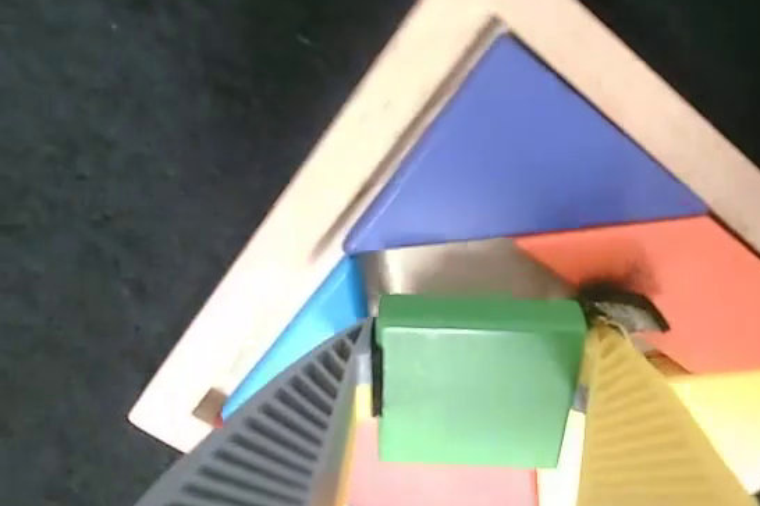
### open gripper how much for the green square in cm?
The green square is approximately 3.4 centimeters in width.

